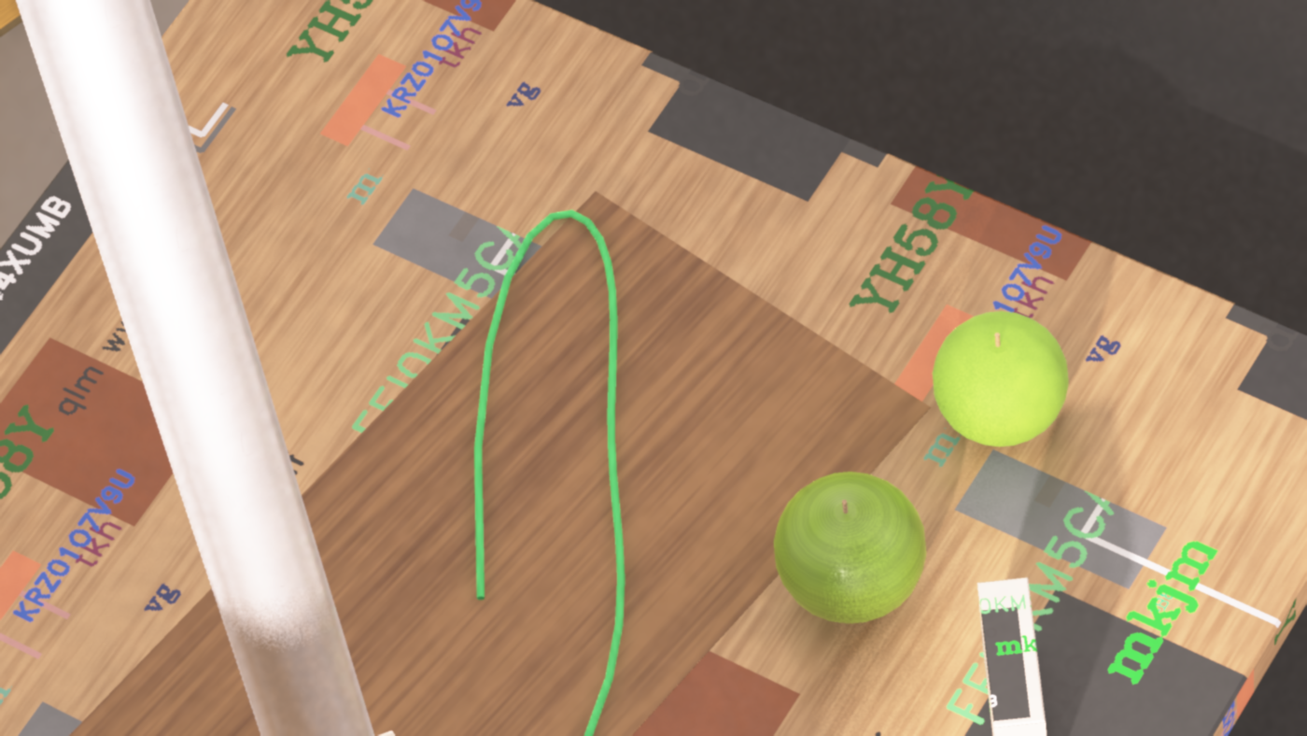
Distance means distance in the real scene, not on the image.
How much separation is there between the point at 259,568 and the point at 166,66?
313mm

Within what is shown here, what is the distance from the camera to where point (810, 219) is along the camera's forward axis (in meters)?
2.930

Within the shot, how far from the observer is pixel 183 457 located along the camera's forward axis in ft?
7.840

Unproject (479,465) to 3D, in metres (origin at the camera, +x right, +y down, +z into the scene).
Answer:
(-0.094, 0.053, 2.858)

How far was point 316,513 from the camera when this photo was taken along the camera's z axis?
2.856 meters

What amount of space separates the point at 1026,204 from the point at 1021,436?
0.431 metres

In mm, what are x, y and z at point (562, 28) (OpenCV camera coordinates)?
(-52, -194, 3017)

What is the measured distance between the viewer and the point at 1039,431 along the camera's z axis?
2811mm

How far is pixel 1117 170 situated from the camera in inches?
123.06

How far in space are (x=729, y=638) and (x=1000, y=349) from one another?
0.688 ft

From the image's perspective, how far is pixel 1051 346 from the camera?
2804 mm

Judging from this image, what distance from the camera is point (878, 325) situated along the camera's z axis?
2888mm

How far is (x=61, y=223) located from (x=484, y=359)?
0.267 m

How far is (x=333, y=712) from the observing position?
2.542 metres

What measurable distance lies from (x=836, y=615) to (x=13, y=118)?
1585mm

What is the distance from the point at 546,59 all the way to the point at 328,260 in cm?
17.8

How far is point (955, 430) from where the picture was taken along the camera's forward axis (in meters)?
2.823

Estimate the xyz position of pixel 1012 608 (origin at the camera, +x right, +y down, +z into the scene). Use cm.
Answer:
(18.4, 12.3, 270.1)
